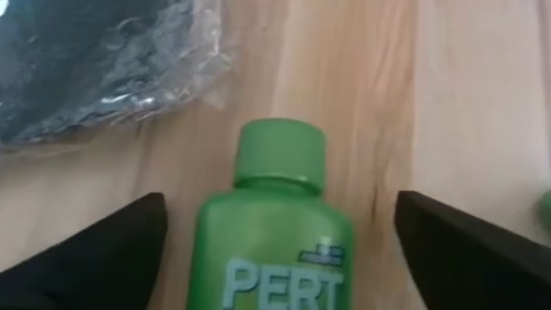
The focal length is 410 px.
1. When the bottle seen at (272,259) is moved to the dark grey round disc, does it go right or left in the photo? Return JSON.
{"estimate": "left"}
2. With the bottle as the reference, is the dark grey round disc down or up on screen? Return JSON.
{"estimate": "up"}
